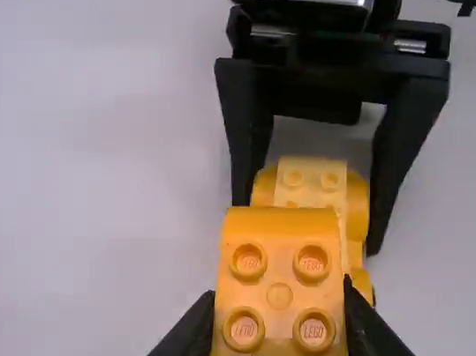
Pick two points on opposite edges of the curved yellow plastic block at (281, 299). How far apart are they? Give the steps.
Real span: about 3.1 cm
Edge pixels: (215, 299), (343, 299)
Apparent span = 343 - 215 = 128 px
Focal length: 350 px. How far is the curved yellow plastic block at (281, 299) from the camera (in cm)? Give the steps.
Depth = focal length * real span / apparent span = 350 * 3.1 / 128 = 8.5 cm
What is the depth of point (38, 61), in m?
0.272
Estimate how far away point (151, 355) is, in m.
0.061
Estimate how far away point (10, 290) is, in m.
0.172
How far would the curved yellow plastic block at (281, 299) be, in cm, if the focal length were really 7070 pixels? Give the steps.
Depth = focal length * real span / apparent span = 7070 * 3.1 / 128 = 171.2 cm
